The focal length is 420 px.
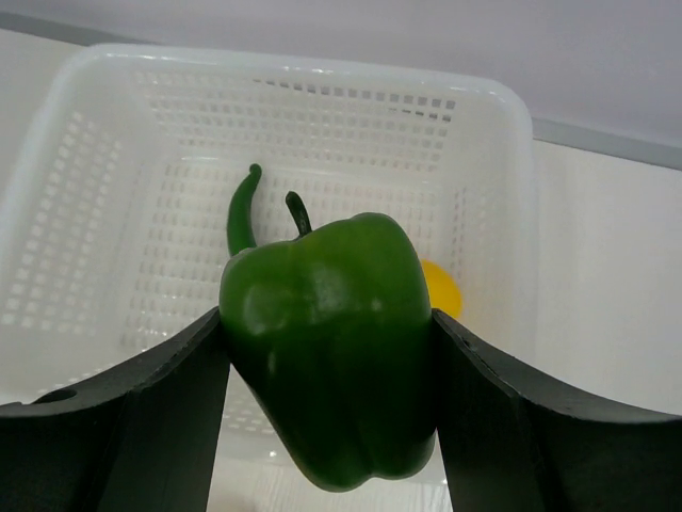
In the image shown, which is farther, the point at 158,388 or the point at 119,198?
the point at 119,198

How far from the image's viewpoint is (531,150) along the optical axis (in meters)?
0.273

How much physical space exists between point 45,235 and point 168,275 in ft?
0.311

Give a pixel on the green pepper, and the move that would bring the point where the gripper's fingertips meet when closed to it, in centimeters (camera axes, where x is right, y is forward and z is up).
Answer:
[330, 352], offset (0.1, -3.4, -0.5)

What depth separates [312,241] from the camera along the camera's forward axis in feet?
0.405

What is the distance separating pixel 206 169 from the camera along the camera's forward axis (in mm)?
382

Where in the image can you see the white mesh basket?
[512,212]

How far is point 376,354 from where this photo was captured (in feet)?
0.383

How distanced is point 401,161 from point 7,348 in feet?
1.047

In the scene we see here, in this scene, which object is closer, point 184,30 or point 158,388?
point 158,388

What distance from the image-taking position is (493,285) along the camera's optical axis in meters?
0.278

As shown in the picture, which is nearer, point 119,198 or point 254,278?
point 254,278

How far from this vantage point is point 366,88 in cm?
30.2

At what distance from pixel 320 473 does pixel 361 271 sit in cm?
6.5

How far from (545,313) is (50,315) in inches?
15.14

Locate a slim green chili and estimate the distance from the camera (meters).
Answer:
[240,208], 0.351 meters

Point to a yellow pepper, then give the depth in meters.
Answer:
(442,290), 0.281 meters

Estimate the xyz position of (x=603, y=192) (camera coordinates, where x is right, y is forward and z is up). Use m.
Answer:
(0.236, 0.372, 0.060)

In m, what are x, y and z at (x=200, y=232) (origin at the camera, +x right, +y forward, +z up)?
(-0.123, 0.367, 0.024)

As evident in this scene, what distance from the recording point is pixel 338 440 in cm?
12.4

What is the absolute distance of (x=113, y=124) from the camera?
1.090 feet
